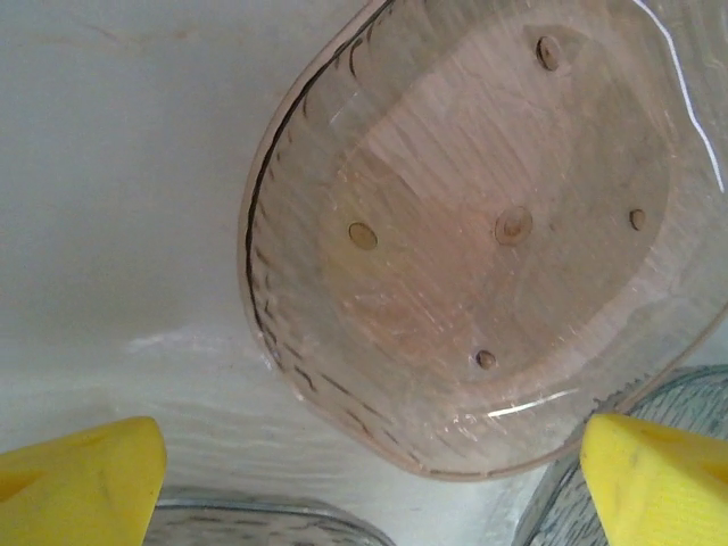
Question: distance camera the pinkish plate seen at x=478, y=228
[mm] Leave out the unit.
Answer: 125

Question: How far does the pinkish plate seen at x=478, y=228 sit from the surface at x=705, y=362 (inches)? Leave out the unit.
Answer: 5.1

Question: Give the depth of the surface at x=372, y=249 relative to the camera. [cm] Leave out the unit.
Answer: 11.8

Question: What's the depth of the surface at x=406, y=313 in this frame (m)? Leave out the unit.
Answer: 0.129

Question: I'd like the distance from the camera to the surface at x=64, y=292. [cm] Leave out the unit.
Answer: 10.0

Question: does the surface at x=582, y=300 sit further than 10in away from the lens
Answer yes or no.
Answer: no

